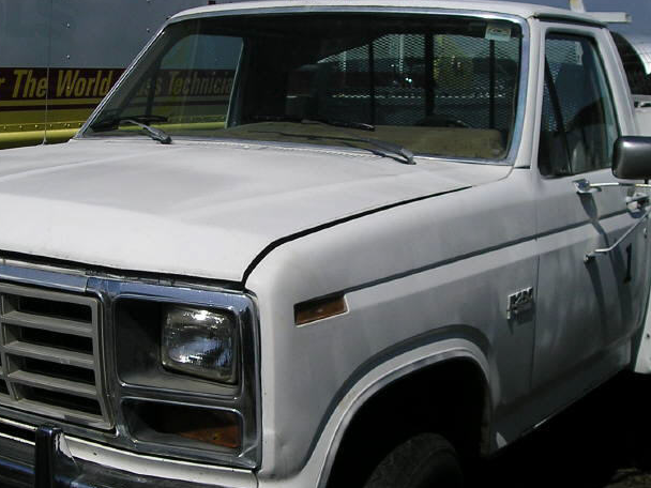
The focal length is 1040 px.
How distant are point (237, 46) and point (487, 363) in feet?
6.05

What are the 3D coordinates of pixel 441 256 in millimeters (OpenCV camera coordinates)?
(333, 36, 3004)

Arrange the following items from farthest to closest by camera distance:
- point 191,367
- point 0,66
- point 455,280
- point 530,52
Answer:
1. point 0,66
2. point 530,52
3. point 455,280
4. point 191,367

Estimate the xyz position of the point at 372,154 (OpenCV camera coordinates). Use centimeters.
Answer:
(16, -31, 364)

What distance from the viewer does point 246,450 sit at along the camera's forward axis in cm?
243

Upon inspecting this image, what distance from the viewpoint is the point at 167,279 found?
243 centimetres

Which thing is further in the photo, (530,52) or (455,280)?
(530,52)

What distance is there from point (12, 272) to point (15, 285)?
33mm

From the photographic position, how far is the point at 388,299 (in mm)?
2755

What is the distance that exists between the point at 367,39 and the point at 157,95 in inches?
37.6

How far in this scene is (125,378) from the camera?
8.07ft

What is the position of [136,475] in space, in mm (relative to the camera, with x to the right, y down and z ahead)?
(-458, 562, 2488)

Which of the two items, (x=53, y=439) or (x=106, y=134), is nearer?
(x=53, y=439)

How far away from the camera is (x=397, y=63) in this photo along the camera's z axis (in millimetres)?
3912

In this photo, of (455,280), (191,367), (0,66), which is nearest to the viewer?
(191,367)

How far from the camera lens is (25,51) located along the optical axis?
228 inches

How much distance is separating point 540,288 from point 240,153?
1130 millimetres

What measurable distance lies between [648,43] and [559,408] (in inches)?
400

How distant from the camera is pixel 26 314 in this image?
2.62m

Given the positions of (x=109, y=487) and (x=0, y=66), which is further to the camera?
(x=0, y=66)

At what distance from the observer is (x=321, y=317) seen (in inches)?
99.0

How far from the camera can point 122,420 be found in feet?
8.18

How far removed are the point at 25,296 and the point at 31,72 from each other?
11.7ft
